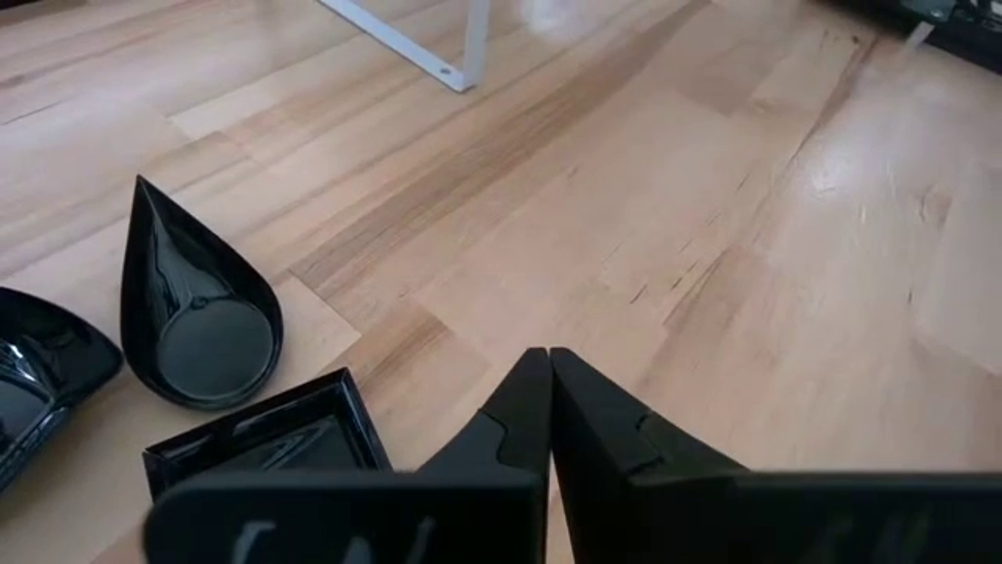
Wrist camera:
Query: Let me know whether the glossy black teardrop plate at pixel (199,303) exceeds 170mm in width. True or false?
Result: False
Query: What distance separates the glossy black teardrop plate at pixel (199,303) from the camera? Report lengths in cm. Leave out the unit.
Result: 18.8
